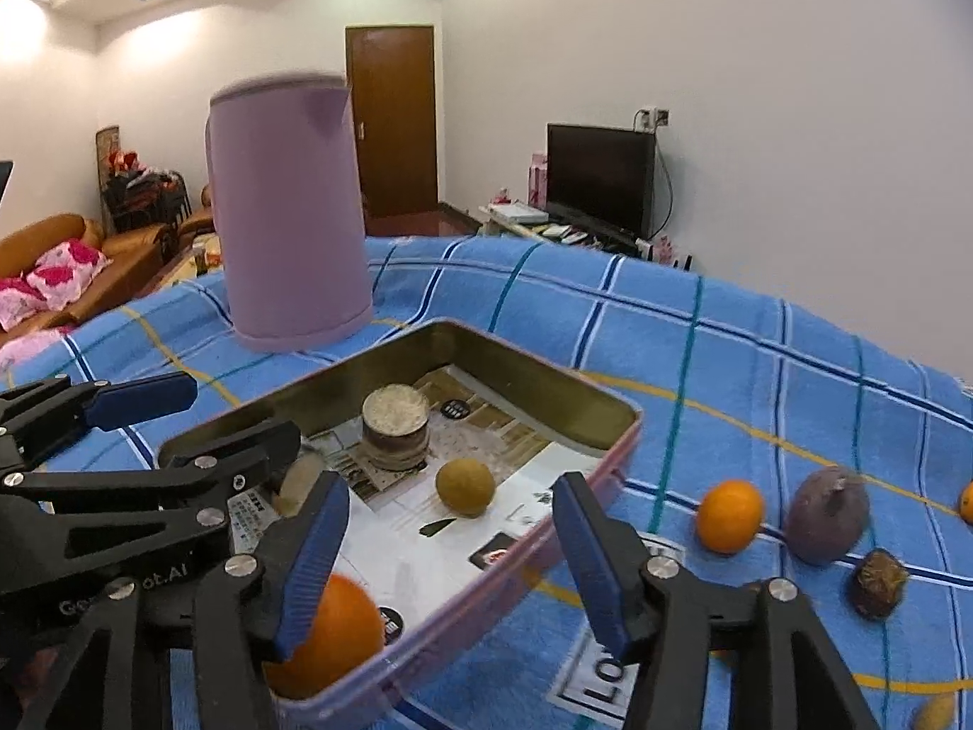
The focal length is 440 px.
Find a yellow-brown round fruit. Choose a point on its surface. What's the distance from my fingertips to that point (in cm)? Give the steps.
Where the fingertips would meet: pixel (452, 488), depth ≈ 12.9 cm
Yellow-brown round fruit: pixel (464, 487), depth ≈ 19.2 cm
Ahead = object depth - fingertip depth = 19.2 - 12.9 = 6.3 cm
Right of the fingertips ≈ 0.6 cm
Down from the fingertips ≈ 1.7 cm
Total distance = √(ahead² + right² + down²) = √(6.3² + 0.6² + 1.7²) = 6.6 cm
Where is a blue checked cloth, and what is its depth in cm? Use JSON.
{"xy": [761, 362], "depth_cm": 26.2}
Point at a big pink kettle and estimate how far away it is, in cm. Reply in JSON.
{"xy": [292, 220], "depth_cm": 30.4}
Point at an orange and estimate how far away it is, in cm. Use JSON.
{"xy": [330, 634], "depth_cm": 10.2}
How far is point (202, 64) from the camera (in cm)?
282.2
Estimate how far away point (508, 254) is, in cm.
38.4
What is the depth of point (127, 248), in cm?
248.7
